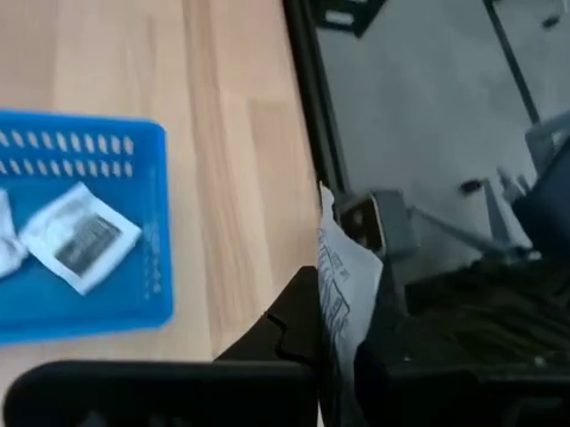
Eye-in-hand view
which one closer to camera, the spot at pixel (248, 87) or the spot at pixel (467, 185)?
Answer:
the spot at pixel (248, 87)
I need to know if the spot at pixel (50, 165) is closer than 53 centimeters to the camera.
Answer:
yes
Estimate the distance that separates the spot at pixel (248, 87) and the spot at pixel (217, 166).
Answer:
about 7.8 centimeters
How far from the camera would you say the spot at pixel (282, 101) is?
Answer:
about 31.8 centimeters
